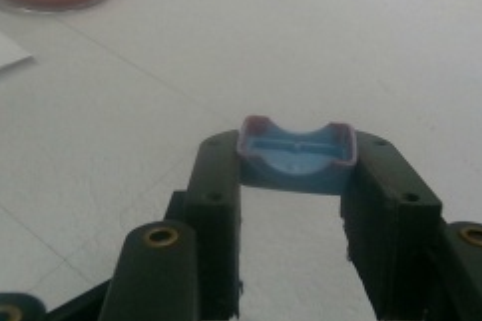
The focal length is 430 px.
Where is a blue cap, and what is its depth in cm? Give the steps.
Pixel: (295, 156)
Opposite edges: (237, 150), (356, 161)
Size in pixels = √((356 − 237)² + (161 − 150)²) = 120 px
True size ≈ 2.3 cm
Distance from the camera = focal length × true size ÷ size in pixels = 430 × 2.3 ÷ 120 = 8.2 cm
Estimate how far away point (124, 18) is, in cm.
24.5
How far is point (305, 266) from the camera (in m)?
0.157
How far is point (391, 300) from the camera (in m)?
0.069
